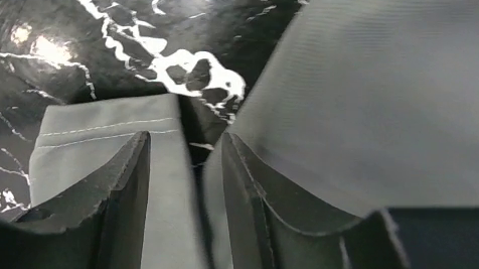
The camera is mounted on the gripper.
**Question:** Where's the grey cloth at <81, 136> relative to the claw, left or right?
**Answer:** Left, I think.

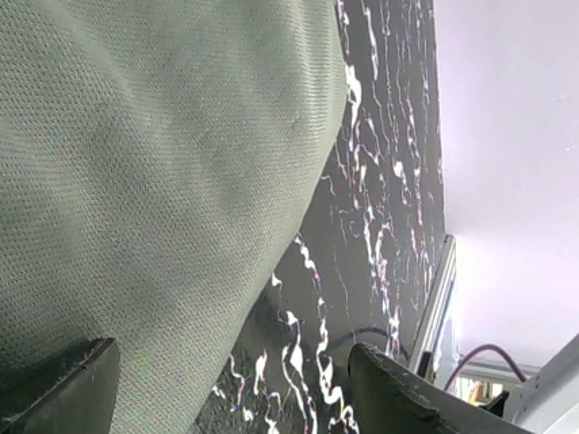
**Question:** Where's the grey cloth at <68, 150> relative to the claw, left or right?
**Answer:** Left, I think.

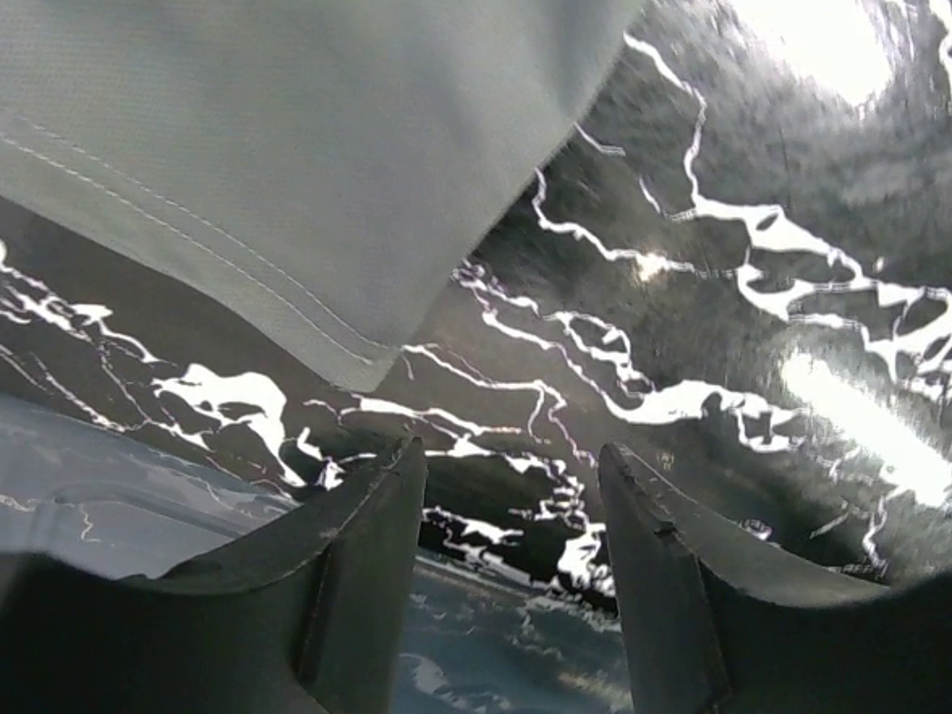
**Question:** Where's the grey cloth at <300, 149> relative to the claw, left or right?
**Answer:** Left, I think.

